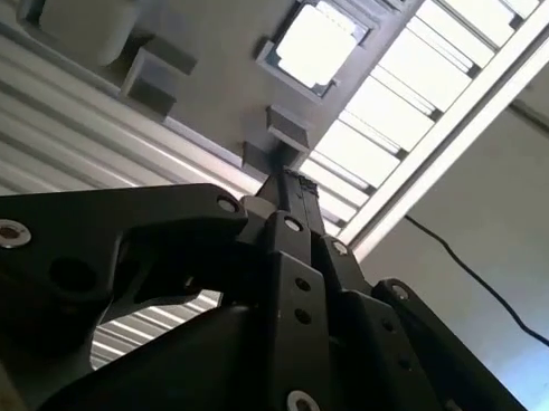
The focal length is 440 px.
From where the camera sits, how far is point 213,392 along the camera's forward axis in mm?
66

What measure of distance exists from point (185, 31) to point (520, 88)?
24.7cm

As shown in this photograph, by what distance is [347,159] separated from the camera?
357 mm

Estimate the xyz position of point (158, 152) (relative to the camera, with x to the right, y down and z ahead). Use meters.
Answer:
(-0.092, -0.042, 0.351)

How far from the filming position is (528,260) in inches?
58.50

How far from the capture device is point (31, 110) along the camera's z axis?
33.1 centimetres

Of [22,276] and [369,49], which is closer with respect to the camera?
[22,276]

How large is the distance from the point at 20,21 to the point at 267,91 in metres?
0.159

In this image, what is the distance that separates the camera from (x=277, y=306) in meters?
0.081

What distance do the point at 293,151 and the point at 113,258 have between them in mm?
248

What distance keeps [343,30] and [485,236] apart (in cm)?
132.7

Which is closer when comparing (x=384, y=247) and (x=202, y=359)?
(x=202, y=359)

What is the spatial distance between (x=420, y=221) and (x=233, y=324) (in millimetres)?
1388

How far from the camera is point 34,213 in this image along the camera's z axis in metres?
0.076

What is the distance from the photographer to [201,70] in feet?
1.021

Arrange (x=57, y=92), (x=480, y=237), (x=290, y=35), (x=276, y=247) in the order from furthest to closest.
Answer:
1. (x=480, y=237)
2. (x=57, y=92)
3. (x=290, y=35)
4. (x=276, y=247)

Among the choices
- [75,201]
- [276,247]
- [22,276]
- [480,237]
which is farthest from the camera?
[480,237]

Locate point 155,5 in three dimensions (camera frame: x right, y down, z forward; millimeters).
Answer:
(-72, -122, 267)

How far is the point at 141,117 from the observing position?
0.337 metres

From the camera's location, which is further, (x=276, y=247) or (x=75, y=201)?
(x=276, y=247)

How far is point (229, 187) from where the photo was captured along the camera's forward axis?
1.210ft

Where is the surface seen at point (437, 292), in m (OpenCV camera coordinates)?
(0.579, 0.308, 1.562)

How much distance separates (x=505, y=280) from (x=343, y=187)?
140.9 cm
